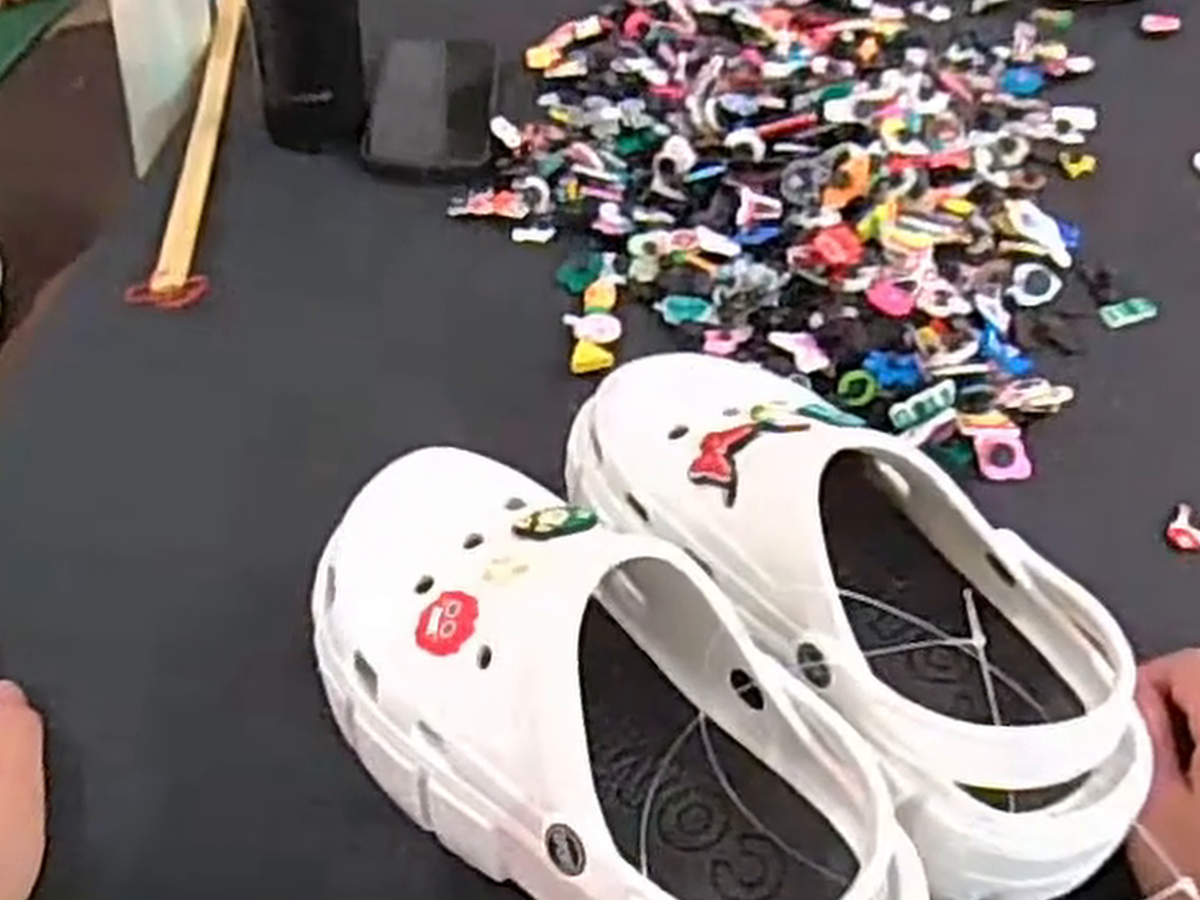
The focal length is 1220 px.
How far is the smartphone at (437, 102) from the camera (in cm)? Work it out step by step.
Edges: (428, 39), (428, 181)
True size across the line of sight ≈ 9.3 cm
Size in the image = 181 - 39 = 142 px
Distance = focal length × true size / size in the image = 1220 × 9.3 / 142 = 79.9 cm
